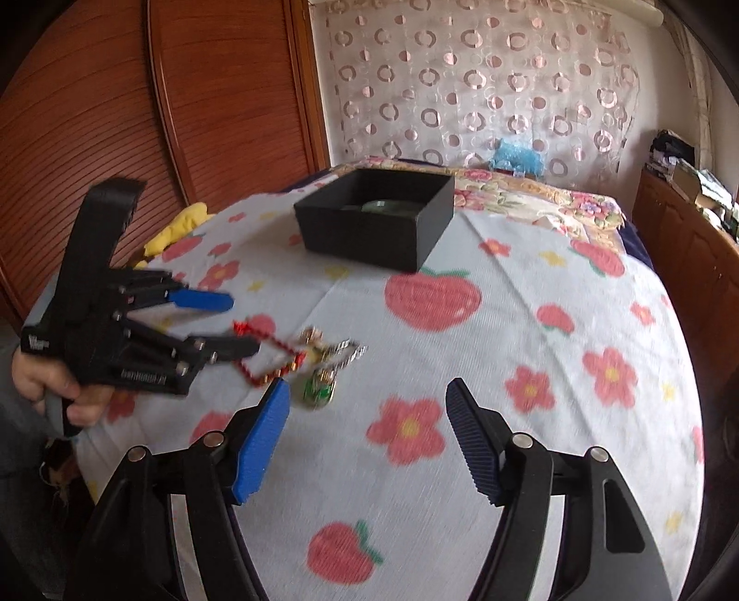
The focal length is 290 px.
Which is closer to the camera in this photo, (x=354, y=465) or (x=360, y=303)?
(x=354, y=465)

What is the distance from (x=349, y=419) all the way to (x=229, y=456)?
0.317 ft

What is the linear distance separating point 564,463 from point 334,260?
255mm

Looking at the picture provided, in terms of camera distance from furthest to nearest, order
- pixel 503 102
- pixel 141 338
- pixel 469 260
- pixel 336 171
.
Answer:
pixel 503 102, pixel 336 171, pixel 469 260, pixel 141 338

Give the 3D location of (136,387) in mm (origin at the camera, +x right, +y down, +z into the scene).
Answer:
(-131, 43, 117)

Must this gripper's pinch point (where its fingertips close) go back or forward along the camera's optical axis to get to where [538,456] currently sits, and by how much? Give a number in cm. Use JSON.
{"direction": "back", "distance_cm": 6.7}

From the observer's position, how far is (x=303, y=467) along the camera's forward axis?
0.450 ft

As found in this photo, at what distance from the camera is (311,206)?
0.250 meters

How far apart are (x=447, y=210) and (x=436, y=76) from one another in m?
1.926

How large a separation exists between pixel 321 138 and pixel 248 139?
4.360 ft

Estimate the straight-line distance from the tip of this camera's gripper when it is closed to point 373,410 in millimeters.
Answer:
38

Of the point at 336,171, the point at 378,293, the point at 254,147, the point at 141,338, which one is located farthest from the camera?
the point at 336,171

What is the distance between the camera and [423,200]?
0.308 meters

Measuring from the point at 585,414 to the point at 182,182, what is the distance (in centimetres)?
108.0

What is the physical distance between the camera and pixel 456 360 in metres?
0.179

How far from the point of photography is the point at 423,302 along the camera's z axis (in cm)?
22.2

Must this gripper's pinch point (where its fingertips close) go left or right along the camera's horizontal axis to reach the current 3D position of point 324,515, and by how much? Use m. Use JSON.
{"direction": "left", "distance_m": 0.023}

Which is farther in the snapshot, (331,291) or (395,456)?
(331,291)

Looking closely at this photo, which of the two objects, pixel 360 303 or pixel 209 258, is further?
pixel 209 258

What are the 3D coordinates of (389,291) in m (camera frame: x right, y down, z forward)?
(0.018, -0.017, 0.236)

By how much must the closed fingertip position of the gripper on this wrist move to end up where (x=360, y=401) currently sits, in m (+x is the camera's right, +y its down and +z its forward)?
(-0.006, 0.017, 0.036)

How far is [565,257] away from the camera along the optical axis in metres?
0.249

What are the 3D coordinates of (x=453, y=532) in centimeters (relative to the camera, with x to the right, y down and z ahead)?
(4.1, 10.7, 10.3)

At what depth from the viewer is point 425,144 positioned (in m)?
1.826

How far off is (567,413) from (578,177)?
2.081 meters

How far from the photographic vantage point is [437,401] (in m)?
0.159

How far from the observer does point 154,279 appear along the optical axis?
0.625 feet
